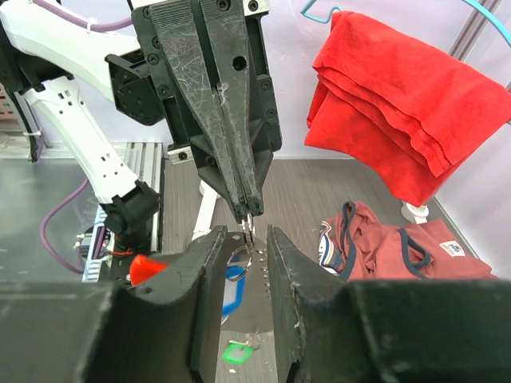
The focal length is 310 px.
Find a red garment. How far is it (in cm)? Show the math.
Location: (398, 105)
Edge pixels: (314, 67), (472, 152)
Size in pixels = sqrt((472 - 314)^2 + (152 - 67)^2) = 179 px
True size ≈ 30.2 cm
Distance from the camera = focal length * true size / size in pixels = 310 * 30.2 / 179 = 52.3 cm
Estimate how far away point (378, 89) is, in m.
0.548
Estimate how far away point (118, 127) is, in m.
0.798
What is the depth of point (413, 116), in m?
0.517
